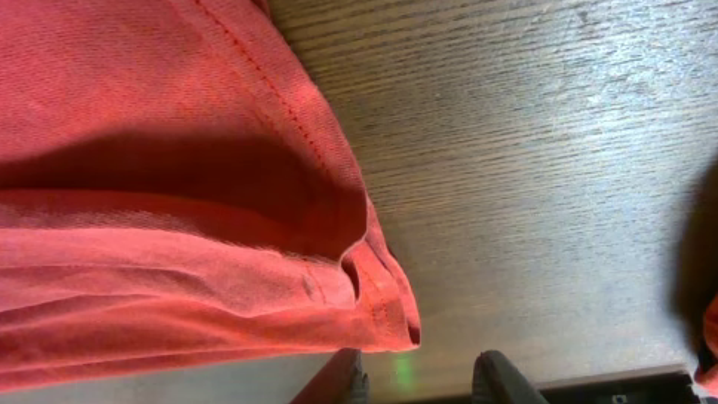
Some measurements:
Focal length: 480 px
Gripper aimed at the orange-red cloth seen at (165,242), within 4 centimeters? No.
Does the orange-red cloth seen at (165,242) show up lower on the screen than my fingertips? No.
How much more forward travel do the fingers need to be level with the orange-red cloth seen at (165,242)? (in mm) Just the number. 61
